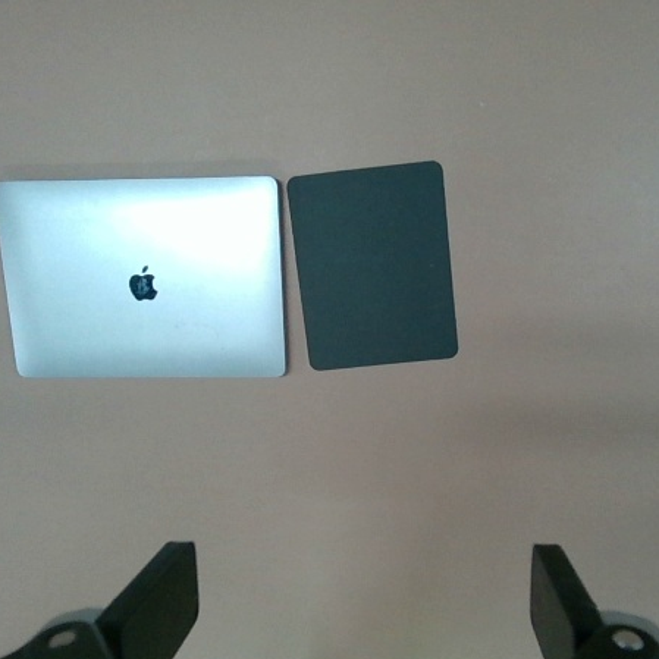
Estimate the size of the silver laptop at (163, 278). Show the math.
Physical size ≈ 30.5 cm
Endpoints: (6, 281), (281, 276)
Apparent size = √((281 - 6)² + (281 - 276)²) = 275 px
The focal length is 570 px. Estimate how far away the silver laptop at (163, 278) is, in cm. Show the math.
Distance = focal length · physical size / apparent size = 570 · 30.5 / 275 = 63.2 cm
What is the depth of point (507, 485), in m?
0.651
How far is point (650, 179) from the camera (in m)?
0.589
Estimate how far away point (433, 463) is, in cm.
64.8
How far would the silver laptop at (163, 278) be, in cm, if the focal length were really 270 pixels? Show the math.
Distance = focal length · physical size / apparent size = 270 · 30.5 / 275 = 29.9 cm
